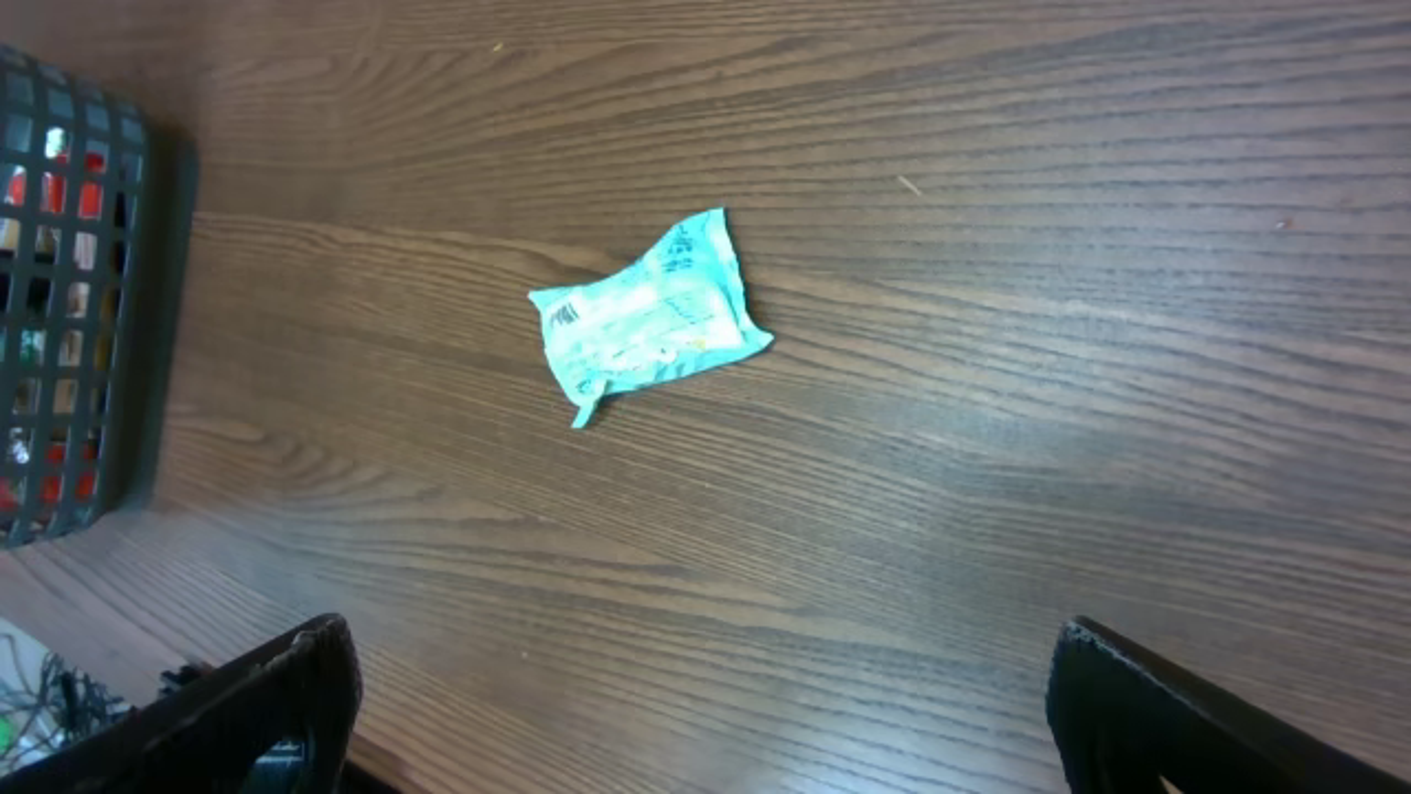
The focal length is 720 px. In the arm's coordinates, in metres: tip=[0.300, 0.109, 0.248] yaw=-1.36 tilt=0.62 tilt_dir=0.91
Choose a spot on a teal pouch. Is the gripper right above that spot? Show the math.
Teal pouch: pixel (644, 327)
Where the gripper would land: (934, 487)
Offset right in the image ≈ -0.136 m
Offset up in the image ≈ 0.076 m
Image right, in the arm's axes = (cos(yaw), sin(yaw)) = (cos(-1.36), sin(-1.36)) = (0.209, -0.978)
Image up, in the arm's axes = (-sin(yaw), cos(yaw)) = (0.978, 0.209)
Move = offset right × image right + offset up × image up = -0.136 × (0.209, -0.978) + 0.076 × (0.978, 0.209) = (0.046, 0.149) m
Target = tip + move = (0.300, 0.109) + (0.046, 0.149) = (0.346, 0.258) m
Distance to move = √(0.046² + 0.149²) = 0.156 m
Lined up (within 0.02 m)? 0.156 ≥ 0.02, so no
